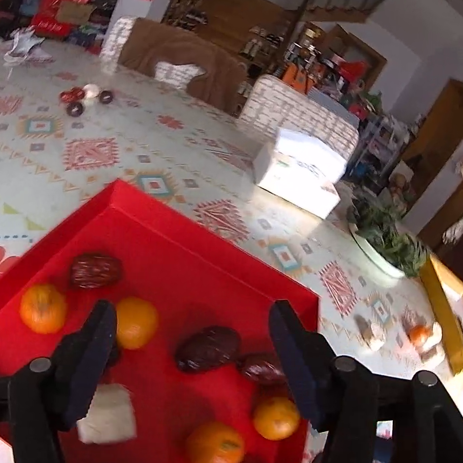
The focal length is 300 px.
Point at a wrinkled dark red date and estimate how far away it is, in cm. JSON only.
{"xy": [90, 270], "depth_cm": 20.7}
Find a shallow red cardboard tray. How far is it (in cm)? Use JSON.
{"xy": [200, 281], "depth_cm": 27.1}
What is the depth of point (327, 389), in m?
0.07
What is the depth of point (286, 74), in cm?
222.6
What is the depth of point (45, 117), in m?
0.37
